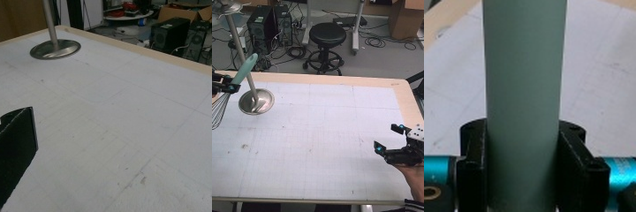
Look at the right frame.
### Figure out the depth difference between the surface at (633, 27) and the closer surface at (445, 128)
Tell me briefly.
Just about 0.219 m.

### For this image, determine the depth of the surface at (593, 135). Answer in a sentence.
I'd estimate 0.435 m.

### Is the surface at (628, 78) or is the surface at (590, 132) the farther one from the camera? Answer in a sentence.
I'd go with the surface at (628, 78).

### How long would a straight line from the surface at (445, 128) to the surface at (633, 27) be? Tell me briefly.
Just about 0.422 m.

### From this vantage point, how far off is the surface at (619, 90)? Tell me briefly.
About 0.503 m.

